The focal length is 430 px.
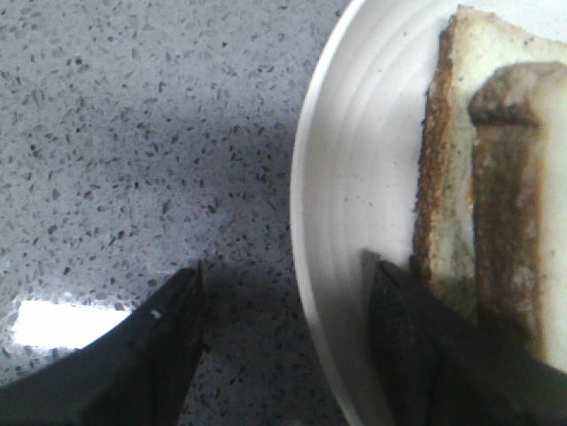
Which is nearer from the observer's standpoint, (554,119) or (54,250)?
(554,119)

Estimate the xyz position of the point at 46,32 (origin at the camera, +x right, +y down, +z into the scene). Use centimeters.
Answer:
(-7.2, -4.9, 13.3)

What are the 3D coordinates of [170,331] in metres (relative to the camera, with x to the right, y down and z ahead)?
(-0.023, 0.028, 0.090)

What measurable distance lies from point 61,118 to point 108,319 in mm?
60

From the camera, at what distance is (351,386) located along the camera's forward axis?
102mm

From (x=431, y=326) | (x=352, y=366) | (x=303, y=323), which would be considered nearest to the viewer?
(x=431, y=326)

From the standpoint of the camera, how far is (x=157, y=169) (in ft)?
0.43

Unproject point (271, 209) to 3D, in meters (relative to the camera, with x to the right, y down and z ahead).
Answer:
(-0.004, 0.005, 0.133)

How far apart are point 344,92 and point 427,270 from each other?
0.06 meters

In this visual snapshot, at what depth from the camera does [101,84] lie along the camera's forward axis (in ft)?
0.43

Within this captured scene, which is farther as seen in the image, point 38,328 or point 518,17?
point 518,17

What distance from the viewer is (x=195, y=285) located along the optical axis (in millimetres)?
108

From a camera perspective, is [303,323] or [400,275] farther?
[303,323]

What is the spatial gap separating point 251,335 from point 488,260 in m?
0.07

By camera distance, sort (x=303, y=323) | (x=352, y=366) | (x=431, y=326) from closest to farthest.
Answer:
(x=431, y=326) < (x=352, y=366) < (x=303, y=323)

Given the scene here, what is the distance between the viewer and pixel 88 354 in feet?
0.24

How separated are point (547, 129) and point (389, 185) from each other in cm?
4.9

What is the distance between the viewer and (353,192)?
0.428ft

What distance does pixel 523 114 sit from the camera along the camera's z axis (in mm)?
97

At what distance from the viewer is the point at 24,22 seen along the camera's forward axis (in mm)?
132

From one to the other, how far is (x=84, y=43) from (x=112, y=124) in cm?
2.7

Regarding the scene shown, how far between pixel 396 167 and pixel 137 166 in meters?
0.08

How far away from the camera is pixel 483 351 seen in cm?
7.6
